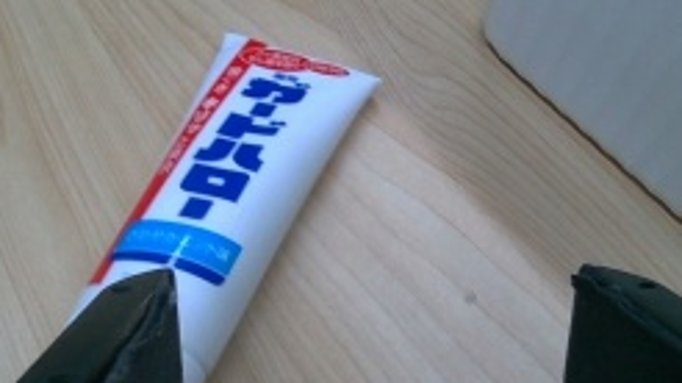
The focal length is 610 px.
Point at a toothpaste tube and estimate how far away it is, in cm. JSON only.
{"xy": [281, 101], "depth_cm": 20.1}
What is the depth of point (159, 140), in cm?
21.7
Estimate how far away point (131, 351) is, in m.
0.075
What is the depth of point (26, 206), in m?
0.203
